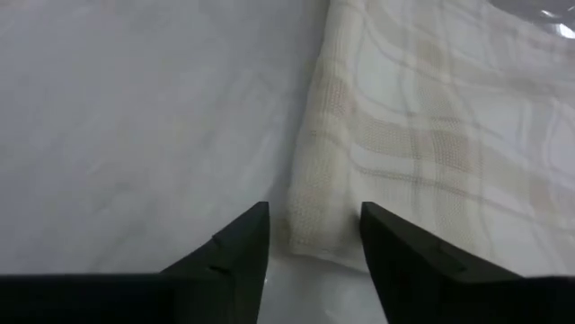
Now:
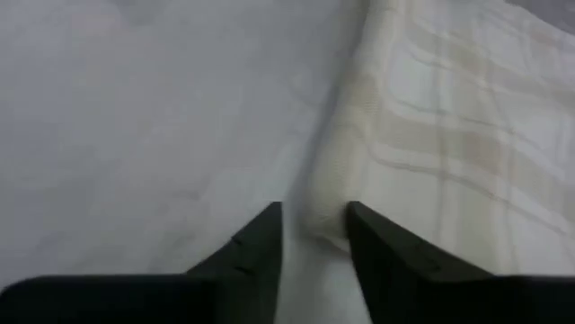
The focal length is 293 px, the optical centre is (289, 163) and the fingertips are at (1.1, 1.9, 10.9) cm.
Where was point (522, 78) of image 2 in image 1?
[481, 70]
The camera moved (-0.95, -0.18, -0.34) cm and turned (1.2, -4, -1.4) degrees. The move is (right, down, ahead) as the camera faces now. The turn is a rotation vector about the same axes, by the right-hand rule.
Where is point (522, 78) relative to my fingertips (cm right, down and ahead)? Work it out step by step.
Match in image 1: (481, 70)
Lens distortion: small
Corrected for the turn = (481, 70) rotated by (-1.2, 4, 1.4) degrees = (513, 77)
Parallax in x = 513 - 522 = -9 px, too small to triangulate
Estimated depth ≈ 20.3 cm
Right of the camera ≈ 16.4 cm
Down from the camera ≈ -6.0 cm
From the fingertips = (right, down, depth) - fingertips = (16.4, -6.0, 20.3) - (1.1, 1.9, 10.9) = (15.3, -7.9, 9.4) cm
Would the fingertips close on that exact spot? no
